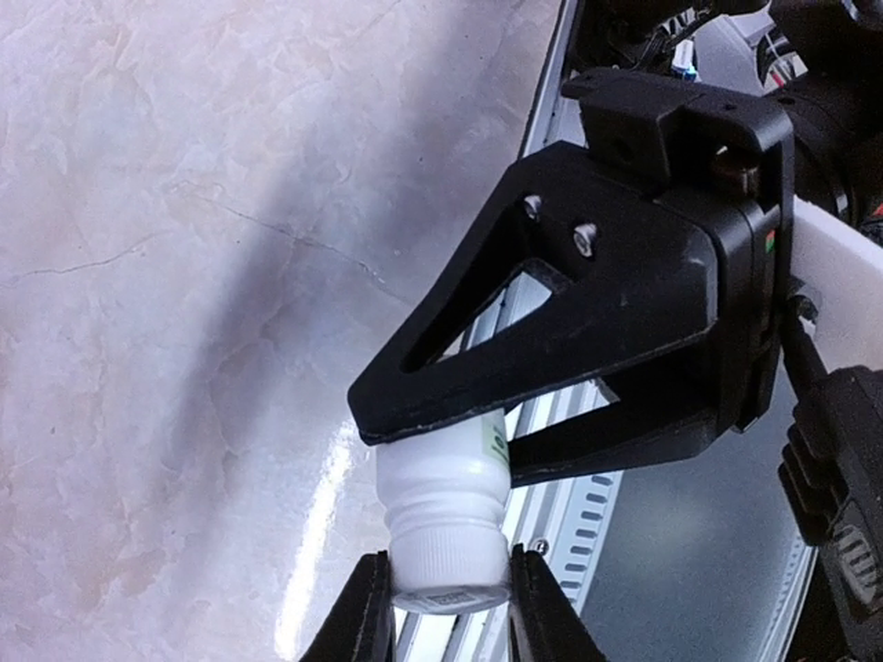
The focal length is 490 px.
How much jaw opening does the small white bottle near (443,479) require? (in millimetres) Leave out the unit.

24

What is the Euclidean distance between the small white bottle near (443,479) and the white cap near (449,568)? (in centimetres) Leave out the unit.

1.9

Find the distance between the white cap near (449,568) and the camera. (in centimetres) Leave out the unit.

8.0

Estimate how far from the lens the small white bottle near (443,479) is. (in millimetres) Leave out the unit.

94

